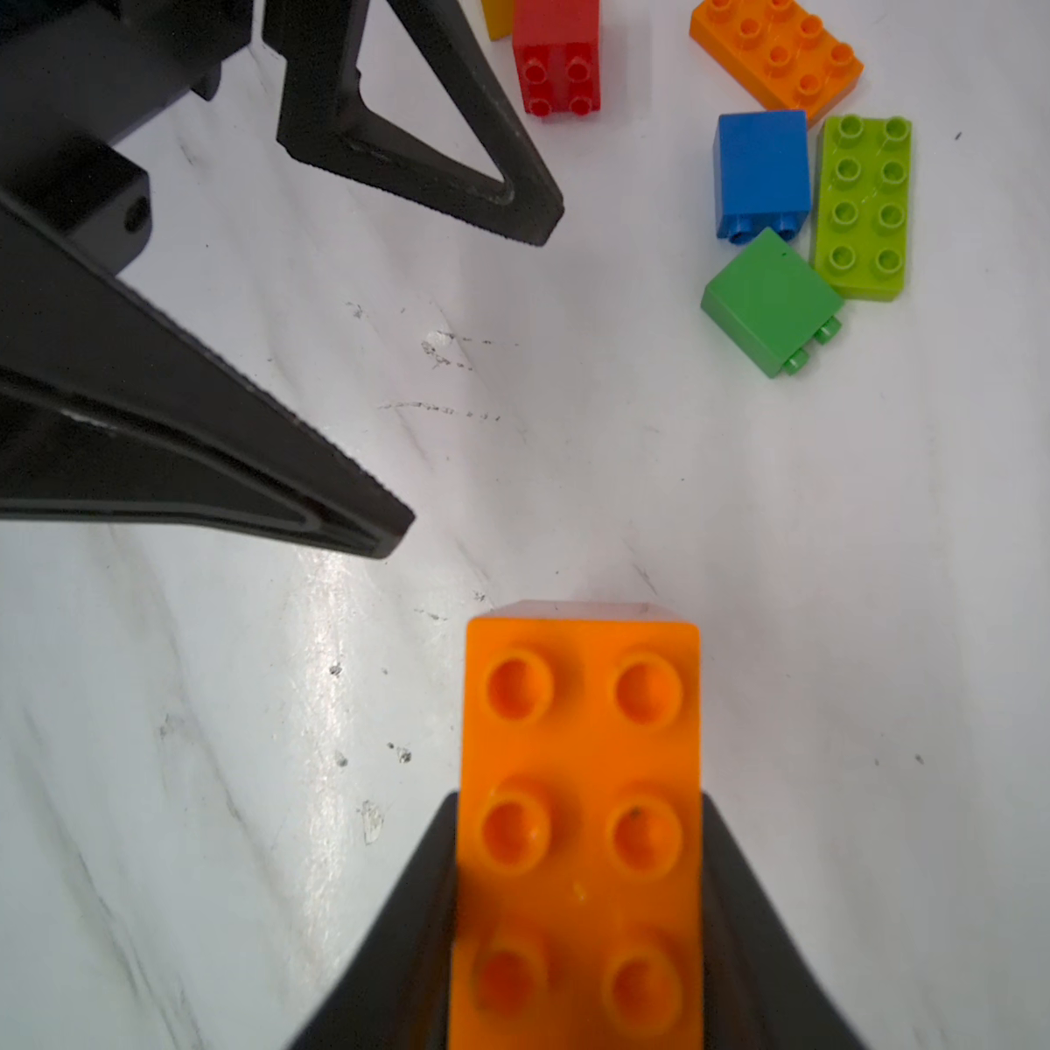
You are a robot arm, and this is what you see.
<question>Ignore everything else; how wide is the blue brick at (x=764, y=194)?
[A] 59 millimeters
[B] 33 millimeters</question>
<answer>B</answer>
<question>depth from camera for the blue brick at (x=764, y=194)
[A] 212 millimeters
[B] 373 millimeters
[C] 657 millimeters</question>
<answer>A</answer>
